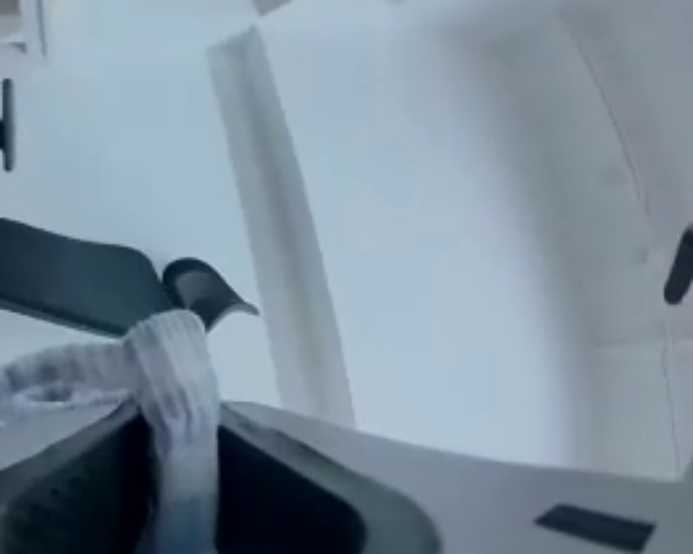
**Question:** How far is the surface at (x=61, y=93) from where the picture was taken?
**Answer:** About 0.89 m.

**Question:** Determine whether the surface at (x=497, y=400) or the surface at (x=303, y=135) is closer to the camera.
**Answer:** The surface at (x=303, y=135).

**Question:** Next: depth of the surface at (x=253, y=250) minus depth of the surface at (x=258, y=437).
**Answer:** About 1.15 m.

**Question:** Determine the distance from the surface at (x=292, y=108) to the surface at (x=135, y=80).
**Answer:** About 0.54 m.

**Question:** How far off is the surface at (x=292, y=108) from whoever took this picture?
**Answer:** About 1.26 m.

